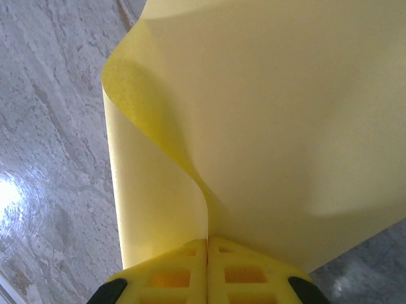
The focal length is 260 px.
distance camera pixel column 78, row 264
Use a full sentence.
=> The camera is separated from pixel column 78, row 264 by 13.2 centimetres.
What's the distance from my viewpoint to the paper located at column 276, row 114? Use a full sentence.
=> The depth at the paper located at column 276, row 114 is 7.4 centimetres.
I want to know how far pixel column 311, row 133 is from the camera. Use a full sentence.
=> The distance between the lens and pixel column 311, row 133 is 7.1 centimetres.
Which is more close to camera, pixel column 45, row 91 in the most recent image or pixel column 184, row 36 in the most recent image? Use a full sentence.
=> Between pixel column 45, row 91 in the most recent image and pixel column 184, row 36 in the most recent image, the one closer to the camera is pixel column 184, row 36 in the most recent image.
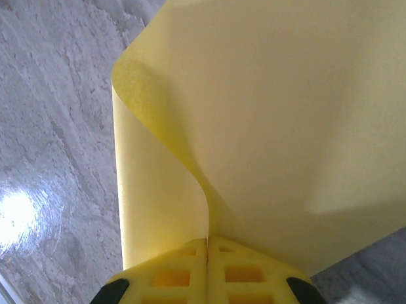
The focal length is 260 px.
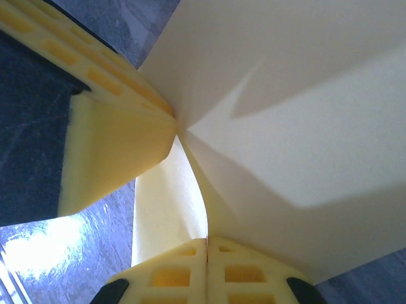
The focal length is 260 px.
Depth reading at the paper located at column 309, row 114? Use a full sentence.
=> The camera sees the paper located at column 309, row 114 at a depth of 6.9 centimetres.
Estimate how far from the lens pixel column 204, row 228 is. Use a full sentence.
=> The camera sees pixel column 204, row 228 at a depth of 9.5 centimetres.
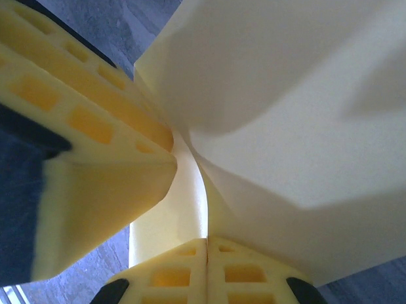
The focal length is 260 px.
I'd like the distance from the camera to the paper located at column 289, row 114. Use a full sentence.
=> The distance between the lens and the paper located at column 289, row 114 is 7.2 centimetres.
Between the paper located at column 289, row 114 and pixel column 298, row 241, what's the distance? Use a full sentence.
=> As the crow flies, the paper located at column 289, row 114 to pixel column 298, row 241 is 3.8 centimetres.
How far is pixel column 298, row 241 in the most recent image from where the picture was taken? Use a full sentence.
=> The z-distance from the camera to pixel column 298, row 241 in the most recent image is 7.6 centimetres.
